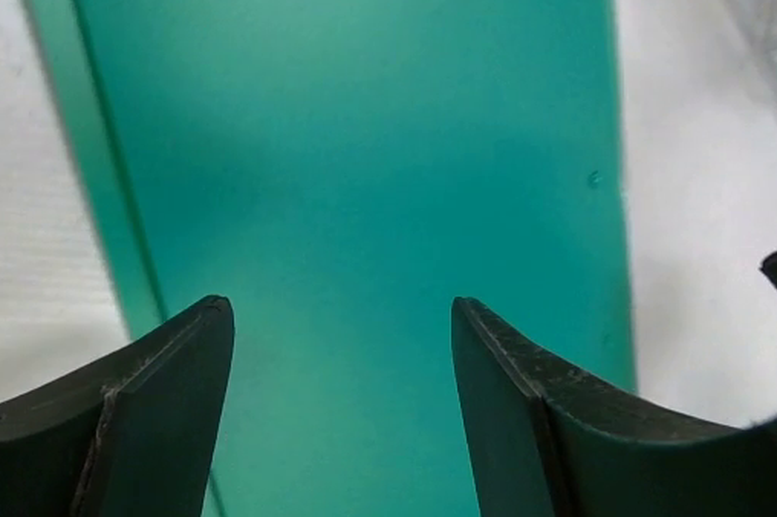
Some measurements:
Q1. Are my finger tips less than 5 centimetres off from the folder near 360,129?
A1. No.

